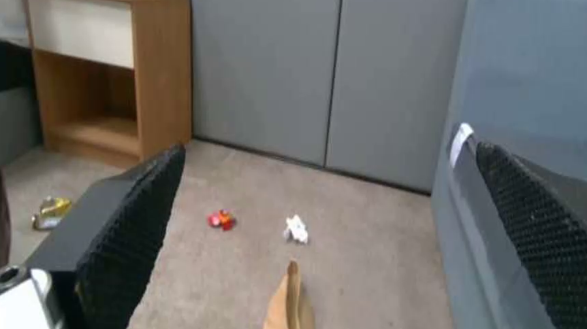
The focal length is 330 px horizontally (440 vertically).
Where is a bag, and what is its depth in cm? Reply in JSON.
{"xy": [289, 322], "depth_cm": 64.3}
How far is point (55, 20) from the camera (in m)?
0.991
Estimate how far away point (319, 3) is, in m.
1.113
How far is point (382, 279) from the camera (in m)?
0.815
